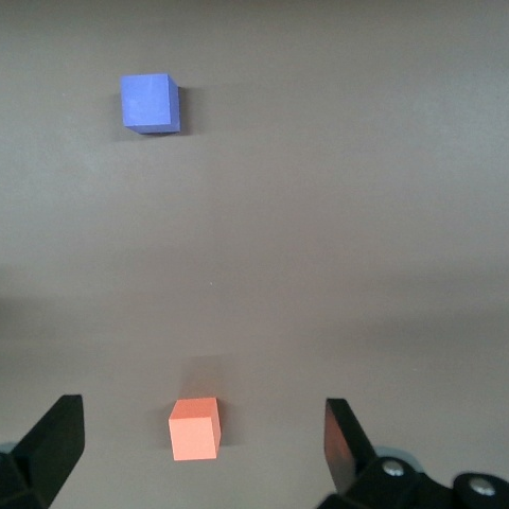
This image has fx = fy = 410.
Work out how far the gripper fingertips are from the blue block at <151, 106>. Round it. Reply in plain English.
Distance from the fingertips to the blue block at <151, 106>: 0.42 m.
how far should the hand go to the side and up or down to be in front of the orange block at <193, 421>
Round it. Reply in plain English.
You point straight at the orange block at <193, 421> after moving 0.04 m left and 0.21 m down.
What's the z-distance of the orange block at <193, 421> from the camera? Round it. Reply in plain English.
The camera sees the orange block at <193, 421> at a depth of 0.56 m.
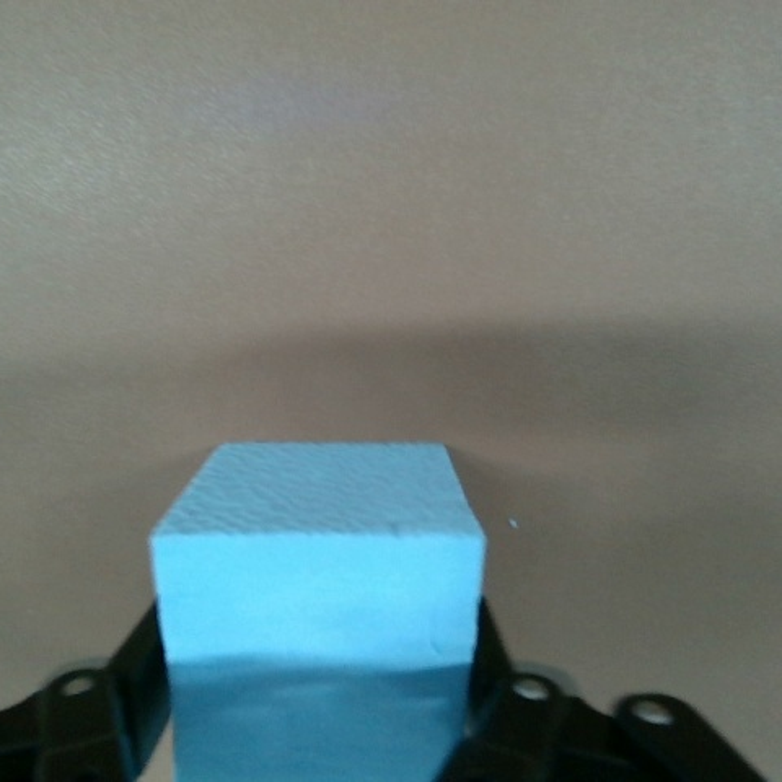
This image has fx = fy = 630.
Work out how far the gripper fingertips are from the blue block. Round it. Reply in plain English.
Distance from the fingertips to the blue block: 0.06 m.
